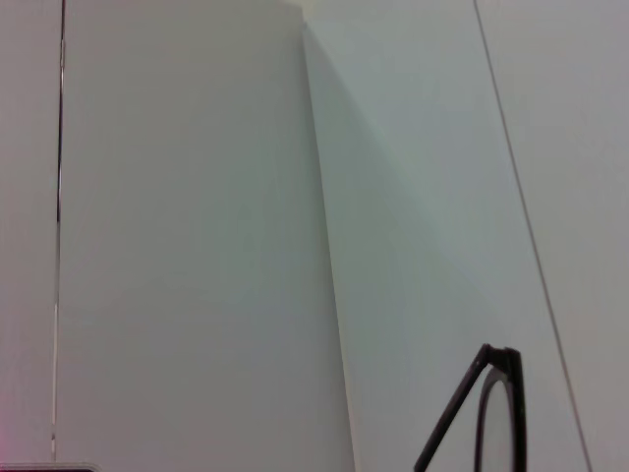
From the lens, the point at (36, 117) is about 799 millimetres away.
The point at (540, 194) has a depth from the camera of 551 millimetres.
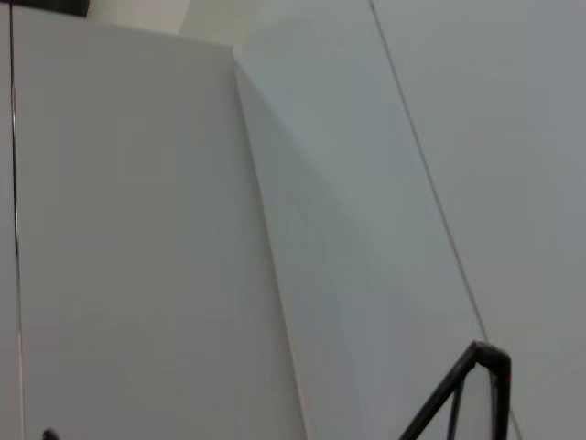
From the lens, the point at (179, 55) is about 1022 millimetres away.
The point at (390, 136) has a depth from the camera of 671 millimetres.
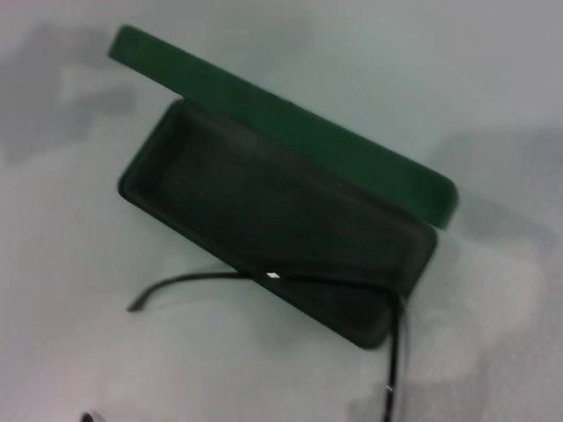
From the lens, the point at (24, 236) is about 305 millimetres away.
The point at (41, 288) has a depth from the camera of 296 millimetres.
